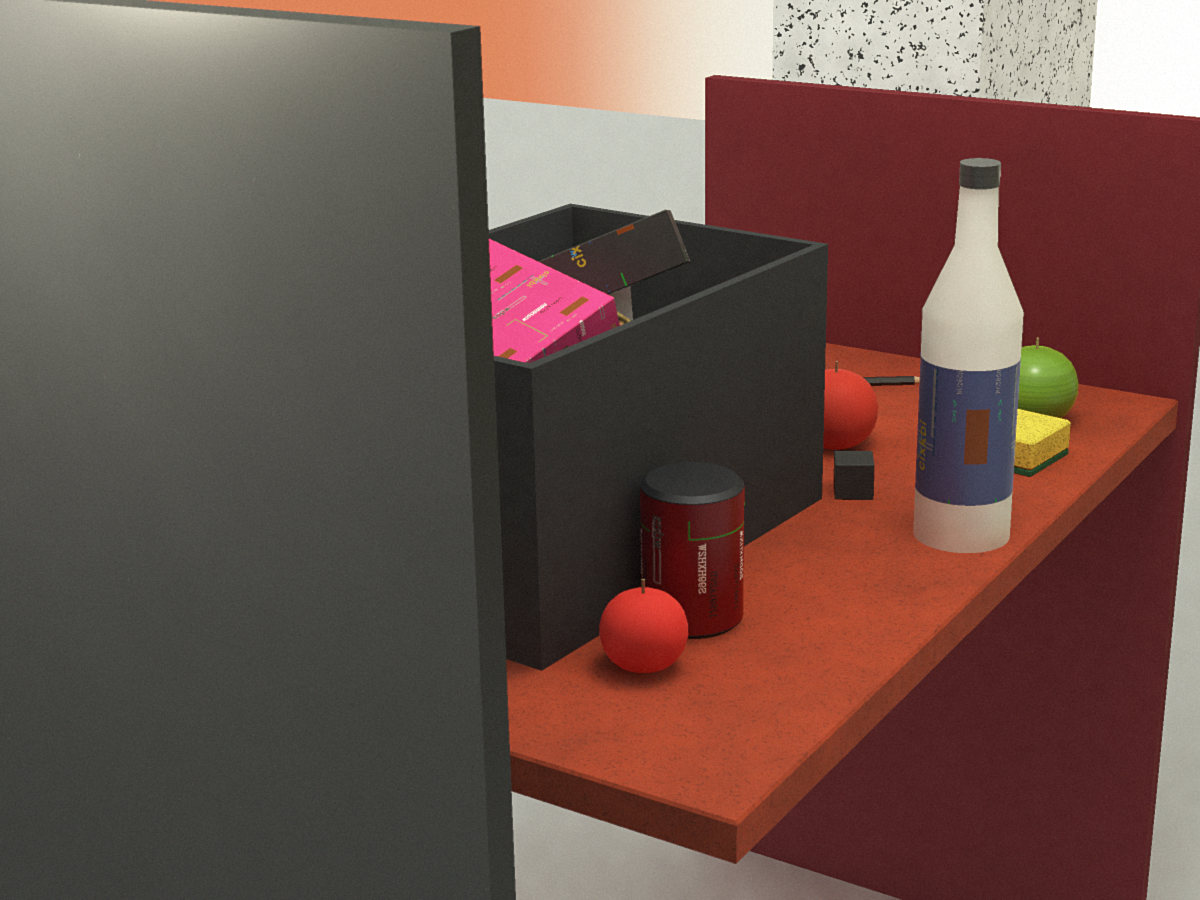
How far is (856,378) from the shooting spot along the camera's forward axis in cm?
169.2

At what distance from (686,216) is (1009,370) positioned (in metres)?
3.824

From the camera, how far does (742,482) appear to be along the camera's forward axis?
1.356 meters

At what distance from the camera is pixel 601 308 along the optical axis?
1349mm

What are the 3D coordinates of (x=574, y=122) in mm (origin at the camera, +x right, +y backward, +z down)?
(-87, -6505, -1114)

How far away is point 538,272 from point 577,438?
0.505ft

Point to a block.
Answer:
(853, 475)

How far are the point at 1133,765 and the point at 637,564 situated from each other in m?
0.811

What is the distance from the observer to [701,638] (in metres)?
1.364

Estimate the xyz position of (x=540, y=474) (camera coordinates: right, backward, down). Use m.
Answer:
(-0.040, -1.276, 0.016)

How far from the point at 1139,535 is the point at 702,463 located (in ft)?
2.239

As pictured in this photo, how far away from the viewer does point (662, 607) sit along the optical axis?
1295 millimetres

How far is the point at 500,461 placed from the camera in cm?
128.7

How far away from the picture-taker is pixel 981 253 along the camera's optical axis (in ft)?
4.700

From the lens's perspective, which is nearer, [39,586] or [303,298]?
[303,298]

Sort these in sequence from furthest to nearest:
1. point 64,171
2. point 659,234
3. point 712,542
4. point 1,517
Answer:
1. point 659,234
2. point 712,542
3. point 1,517
4. point 64,171

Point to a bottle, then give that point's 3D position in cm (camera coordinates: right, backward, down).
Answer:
(969, 382), at (28.0, -144.7, -5.1)

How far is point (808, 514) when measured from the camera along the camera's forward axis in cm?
157.5

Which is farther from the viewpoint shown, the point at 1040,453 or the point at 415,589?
the point at 1040,453
